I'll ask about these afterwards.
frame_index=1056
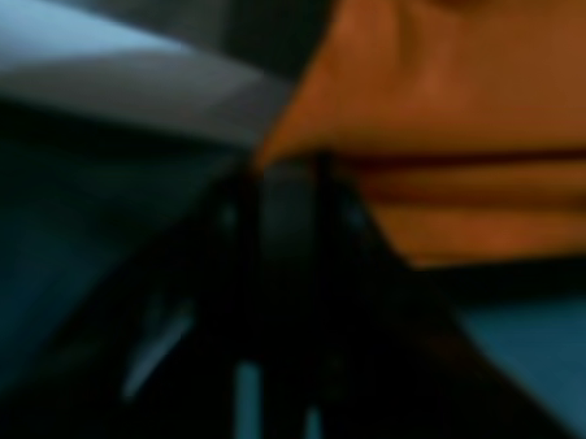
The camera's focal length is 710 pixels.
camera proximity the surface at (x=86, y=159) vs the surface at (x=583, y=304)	surface at (x=86, y=159)
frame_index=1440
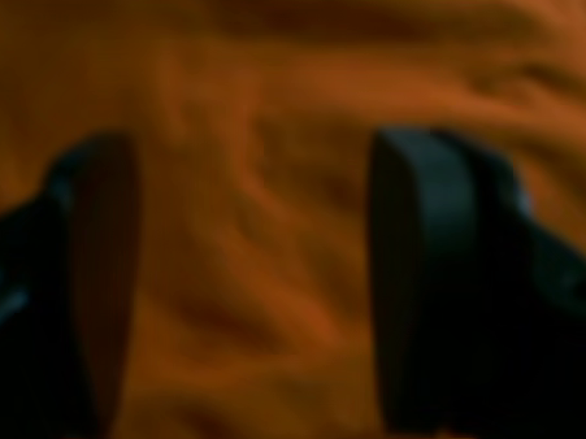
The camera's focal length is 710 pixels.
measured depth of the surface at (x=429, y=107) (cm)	22.9
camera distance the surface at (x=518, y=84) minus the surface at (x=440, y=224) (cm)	15.2
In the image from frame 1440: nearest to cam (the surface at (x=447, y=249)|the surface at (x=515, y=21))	surface at (x=447, y=249)
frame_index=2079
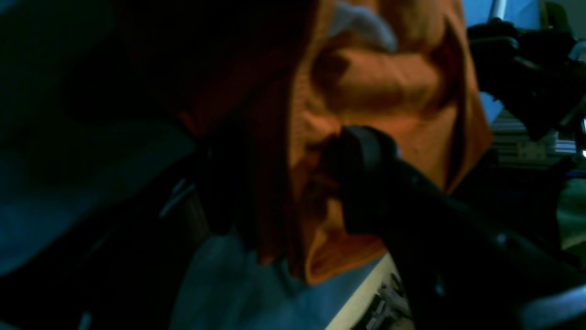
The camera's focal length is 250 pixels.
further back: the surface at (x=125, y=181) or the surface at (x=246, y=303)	surface at (x=246, y=303)
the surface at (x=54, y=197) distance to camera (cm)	7.9
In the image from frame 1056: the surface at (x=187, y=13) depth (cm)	14.6
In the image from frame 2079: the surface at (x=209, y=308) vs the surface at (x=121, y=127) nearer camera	surface at (x=121, y=127)
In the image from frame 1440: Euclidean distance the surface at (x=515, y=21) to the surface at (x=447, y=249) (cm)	18.2
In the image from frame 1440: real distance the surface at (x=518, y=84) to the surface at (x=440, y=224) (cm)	16.9
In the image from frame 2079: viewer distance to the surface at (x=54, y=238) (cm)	8.0
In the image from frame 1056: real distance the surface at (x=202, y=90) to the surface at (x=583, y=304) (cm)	13.5
